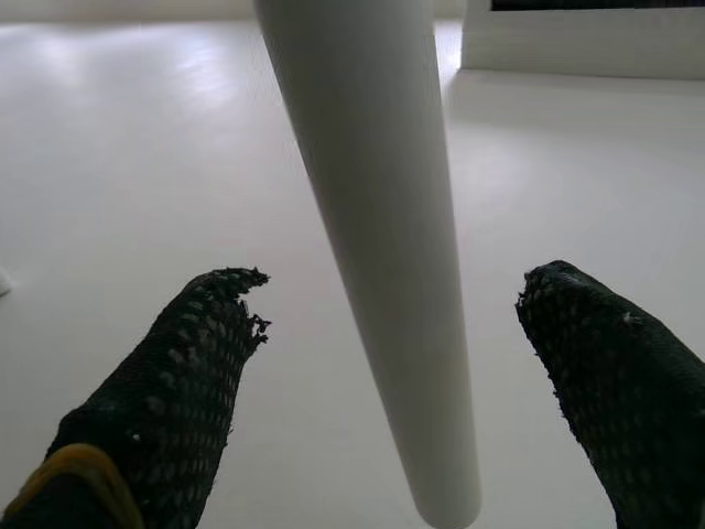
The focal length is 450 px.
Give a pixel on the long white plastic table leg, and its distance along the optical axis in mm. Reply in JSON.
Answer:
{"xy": [380, 244], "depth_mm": 72}

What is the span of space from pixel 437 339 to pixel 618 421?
3.3 centimetres

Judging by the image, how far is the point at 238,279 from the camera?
0.295 feet

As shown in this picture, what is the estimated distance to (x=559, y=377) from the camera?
0.083 m

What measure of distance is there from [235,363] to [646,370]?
66mm

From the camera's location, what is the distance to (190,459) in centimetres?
6.4

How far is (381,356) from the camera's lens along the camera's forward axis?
0.306 ft

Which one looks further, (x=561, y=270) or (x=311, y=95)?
(x=561, y=270)

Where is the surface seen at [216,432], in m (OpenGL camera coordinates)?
(-0.022, -0.028, -0.072)

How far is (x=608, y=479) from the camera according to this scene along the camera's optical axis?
0.071 meters

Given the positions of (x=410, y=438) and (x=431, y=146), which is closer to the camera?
(x=431, y=146)

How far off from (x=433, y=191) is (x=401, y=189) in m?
0.011

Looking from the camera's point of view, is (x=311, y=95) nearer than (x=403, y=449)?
Yes

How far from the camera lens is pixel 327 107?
0.060 meters

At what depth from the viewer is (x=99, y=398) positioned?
0.205 feet

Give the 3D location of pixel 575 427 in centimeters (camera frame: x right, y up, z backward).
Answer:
(4.0, -3.0, -8.0)

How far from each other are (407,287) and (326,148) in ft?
0.092

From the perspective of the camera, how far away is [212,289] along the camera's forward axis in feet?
0.269
